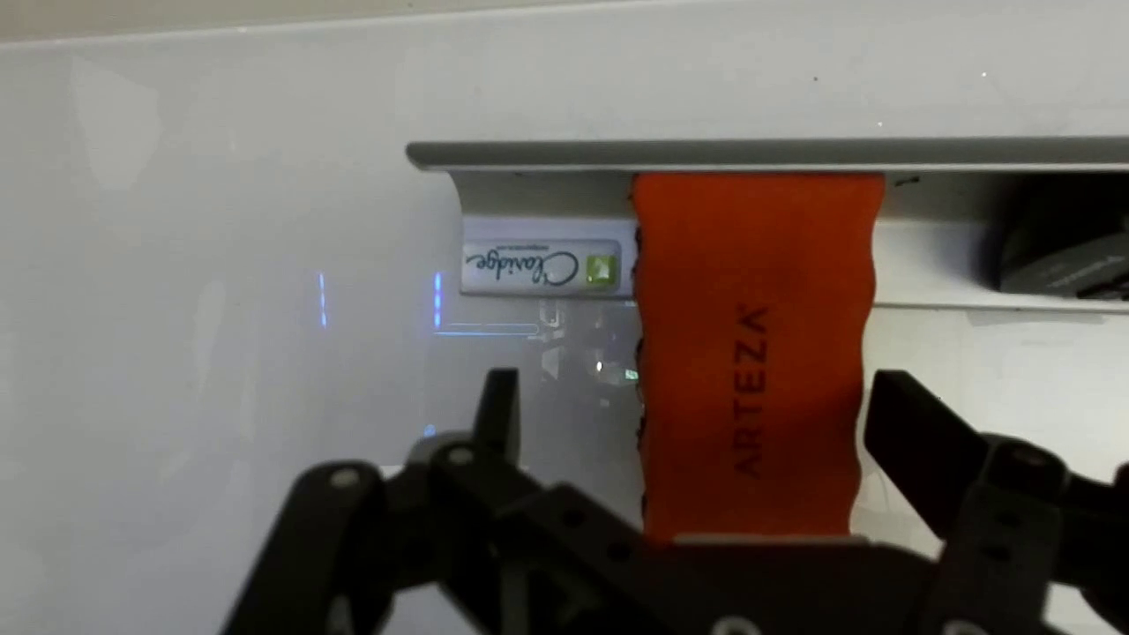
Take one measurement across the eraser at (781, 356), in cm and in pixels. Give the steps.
Real span ≈ 5.1 cm
Opposite edges: (639, 356), (861, 356)
Apparent span = 861 - 639 = 222 px
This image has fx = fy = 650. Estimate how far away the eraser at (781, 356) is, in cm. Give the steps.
Distance from the camera = focal length × real span / apparent span = 650 × 5.1 / 222 = 14.9 cm
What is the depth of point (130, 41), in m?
0.239
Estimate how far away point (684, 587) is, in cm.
7.6
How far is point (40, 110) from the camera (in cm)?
24.4
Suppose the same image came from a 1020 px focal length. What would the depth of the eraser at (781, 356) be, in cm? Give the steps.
Distance from the camera = focal length × real span / apparent span = 1020 × 5.1 / 222 = 23.4 cm
